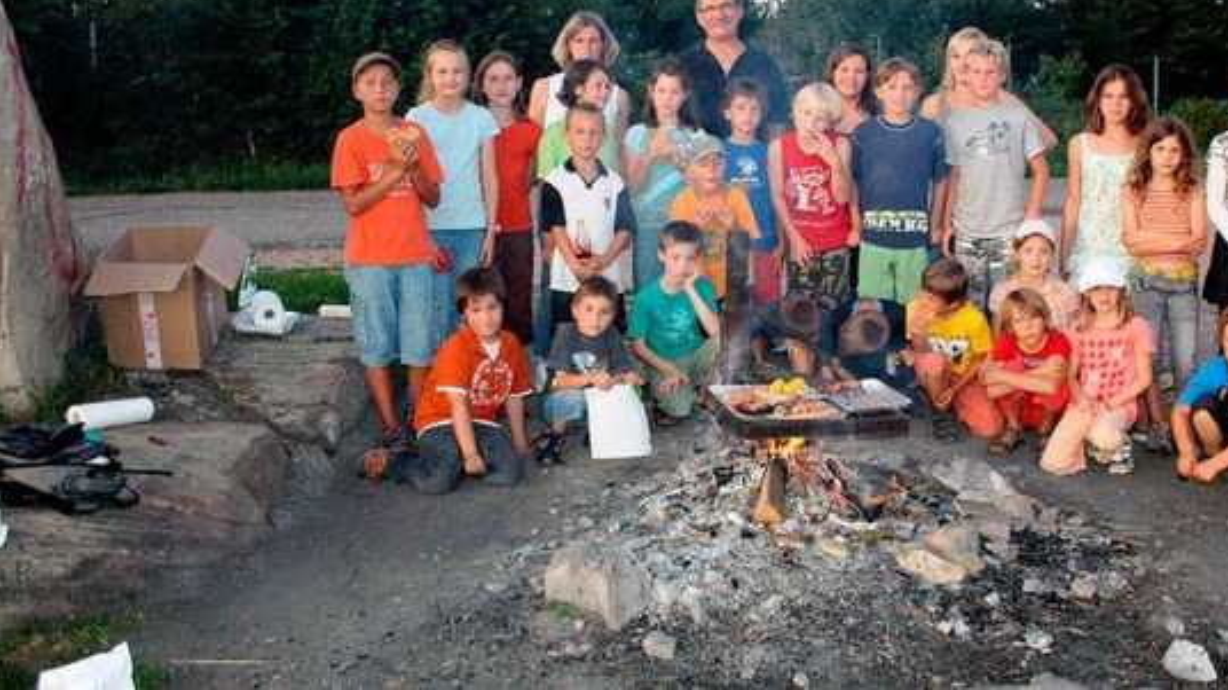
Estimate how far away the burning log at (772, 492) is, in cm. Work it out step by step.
Edges: (773, 459), (768, 527)
Real span ≈ 27.0 cm
Apparent span = √((773 − 768)² + (527 − 459)²) = 68 px
Focal length ≈ 1190 px
Depth = focal length × real span ÷ apparent span = 1190 × 27.0 ÷ 68 = 472.5 cm
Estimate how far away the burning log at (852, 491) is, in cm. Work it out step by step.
Edges: (819, 465), (881, 514)
Real span ≈ 32.5 cm
Apparent span = √((881 − 819)² + (514 − 465)²) = 79 px
Depth = focal length × real span ÷ apparent span = 1190 × 32.5 ÷ 79 = 489.6 cm
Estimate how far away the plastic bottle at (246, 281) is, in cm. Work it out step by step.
Edges: (251, 251), (239, 310)
Real span ≈ 35.0 cm
Apparent span = √((251 − 239)² + (310 − 251)²) = 60 px
Depth = focal length × real span ÷ apparent span = 1190 × 35.0 ÷ 60 = 694.2 cm
